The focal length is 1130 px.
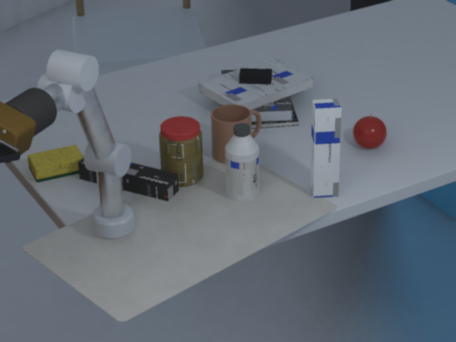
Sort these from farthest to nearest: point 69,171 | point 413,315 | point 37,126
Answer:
point 413,315, point 69,171, point 37,126

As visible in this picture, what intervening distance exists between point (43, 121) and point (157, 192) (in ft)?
1.454

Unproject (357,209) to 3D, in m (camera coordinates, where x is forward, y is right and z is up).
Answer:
(2.087, 0.239, -0.071)

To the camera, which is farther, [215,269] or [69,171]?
[69,171]

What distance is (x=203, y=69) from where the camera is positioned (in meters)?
2.590

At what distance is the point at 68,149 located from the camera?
7.266ft

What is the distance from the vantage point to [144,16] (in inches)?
157.26

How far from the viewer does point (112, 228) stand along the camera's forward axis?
1.975 meters

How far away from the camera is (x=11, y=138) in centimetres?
161.6

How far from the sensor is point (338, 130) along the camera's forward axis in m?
2.028

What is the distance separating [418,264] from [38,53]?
2134mm

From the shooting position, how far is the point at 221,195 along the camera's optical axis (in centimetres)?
211.0

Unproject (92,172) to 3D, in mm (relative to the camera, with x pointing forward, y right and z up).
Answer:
(2148, -259, -3)

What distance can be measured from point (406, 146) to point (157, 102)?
21.87 inches

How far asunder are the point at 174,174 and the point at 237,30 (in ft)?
9.815

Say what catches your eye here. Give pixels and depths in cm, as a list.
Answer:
- box (255, 76): 238.4 cm
- bottle (242, 165): 205.0 cm

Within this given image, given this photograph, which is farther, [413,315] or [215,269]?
[413,315]

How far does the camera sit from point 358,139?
2231mm
